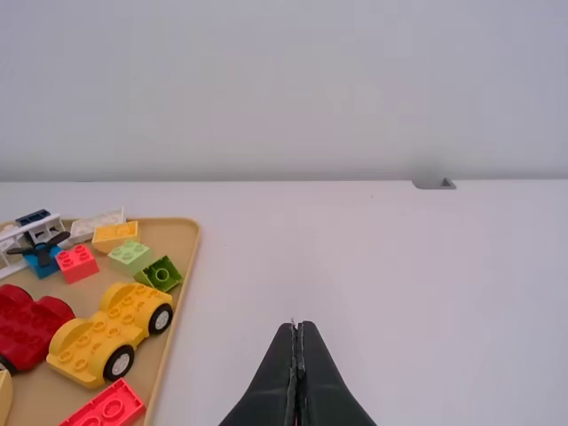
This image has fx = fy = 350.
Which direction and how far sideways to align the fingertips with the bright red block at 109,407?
left by 13.2 cm

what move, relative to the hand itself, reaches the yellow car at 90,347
left by 16.2 cm, down by 14.3 cm, forward by 13.1 cm

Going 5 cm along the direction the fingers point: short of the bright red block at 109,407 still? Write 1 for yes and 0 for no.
1

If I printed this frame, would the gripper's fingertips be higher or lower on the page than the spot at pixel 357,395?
higher

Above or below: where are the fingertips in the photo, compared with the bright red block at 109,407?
above

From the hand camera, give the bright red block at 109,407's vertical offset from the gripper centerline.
down by 16.0 cm

